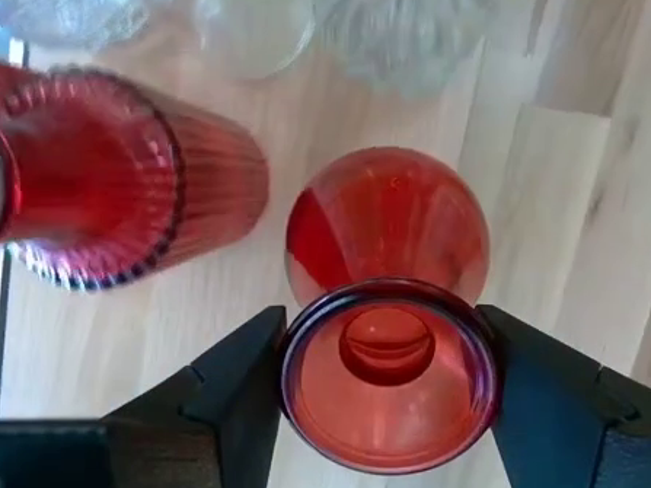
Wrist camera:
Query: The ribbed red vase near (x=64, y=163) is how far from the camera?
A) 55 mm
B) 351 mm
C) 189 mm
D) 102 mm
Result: D
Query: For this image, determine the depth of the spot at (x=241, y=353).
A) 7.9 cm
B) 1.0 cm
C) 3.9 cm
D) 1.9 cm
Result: A
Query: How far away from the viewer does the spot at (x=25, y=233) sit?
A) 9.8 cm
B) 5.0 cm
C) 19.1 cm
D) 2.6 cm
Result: A
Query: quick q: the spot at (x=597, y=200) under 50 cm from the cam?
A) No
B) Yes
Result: B
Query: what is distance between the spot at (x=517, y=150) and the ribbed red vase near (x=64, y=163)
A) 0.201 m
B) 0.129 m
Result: A
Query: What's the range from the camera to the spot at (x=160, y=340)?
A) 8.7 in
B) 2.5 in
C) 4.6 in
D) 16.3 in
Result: A
